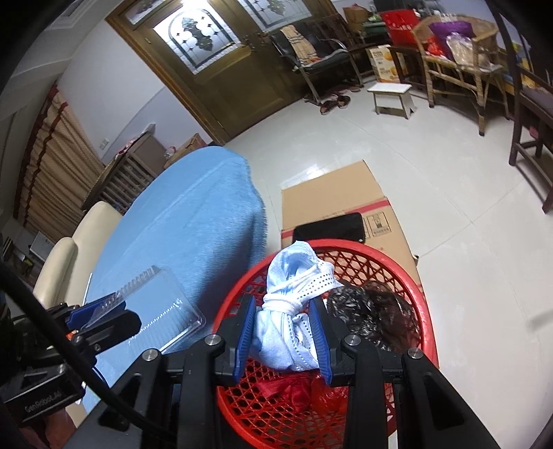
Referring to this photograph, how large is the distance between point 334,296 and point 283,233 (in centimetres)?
25.0

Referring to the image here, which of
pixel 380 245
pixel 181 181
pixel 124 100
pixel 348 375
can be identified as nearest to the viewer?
pixel 348 375

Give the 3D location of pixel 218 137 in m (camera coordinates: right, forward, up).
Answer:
(-0.776, 2.377, 1.335)

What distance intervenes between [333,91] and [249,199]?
234.8 cm

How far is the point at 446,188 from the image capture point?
2.430 feet

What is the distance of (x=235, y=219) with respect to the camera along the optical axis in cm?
28.7

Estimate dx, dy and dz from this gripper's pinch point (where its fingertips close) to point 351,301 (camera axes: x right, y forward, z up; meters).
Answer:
(0.075, 0.083, -0.025)

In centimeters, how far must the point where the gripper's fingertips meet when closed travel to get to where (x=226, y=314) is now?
14.8

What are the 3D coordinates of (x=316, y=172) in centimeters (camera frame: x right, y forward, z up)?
(22.7, 125.6, 44.0)

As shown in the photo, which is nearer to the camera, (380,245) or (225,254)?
(225,254)

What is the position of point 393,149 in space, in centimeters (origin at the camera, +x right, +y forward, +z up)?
(66.8, 103.5, 55.6)

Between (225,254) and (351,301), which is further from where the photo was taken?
(225,254)

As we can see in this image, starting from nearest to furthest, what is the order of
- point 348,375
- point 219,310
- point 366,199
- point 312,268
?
point 348,375, point 312,268, point 219,310, point 366,199

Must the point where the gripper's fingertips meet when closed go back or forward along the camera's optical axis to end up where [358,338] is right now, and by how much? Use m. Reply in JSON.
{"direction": "back", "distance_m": 0.049}

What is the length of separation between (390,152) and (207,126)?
2143 millimetres

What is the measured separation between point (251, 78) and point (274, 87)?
309 millimetres

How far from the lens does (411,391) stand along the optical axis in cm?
4.9

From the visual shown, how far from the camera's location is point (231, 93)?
2018 mm

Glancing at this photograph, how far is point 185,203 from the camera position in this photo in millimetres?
384

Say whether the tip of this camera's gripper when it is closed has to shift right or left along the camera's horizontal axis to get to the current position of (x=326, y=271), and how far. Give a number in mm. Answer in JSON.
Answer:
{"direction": "right", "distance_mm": 27}

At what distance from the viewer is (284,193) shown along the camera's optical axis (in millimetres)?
526

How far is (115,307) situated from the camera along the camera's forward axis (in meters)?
0.128

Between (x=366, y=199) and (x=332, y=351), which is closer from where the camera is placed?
(x=332, y=351)

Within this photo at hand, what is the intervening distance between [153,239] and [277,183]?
3.622 feet

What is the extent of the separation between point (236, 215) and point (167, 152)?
2540mm

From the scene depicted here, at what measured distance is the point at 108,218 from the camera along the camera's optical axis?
0.888 m

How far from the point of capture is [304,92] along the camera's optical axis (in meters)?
2.166
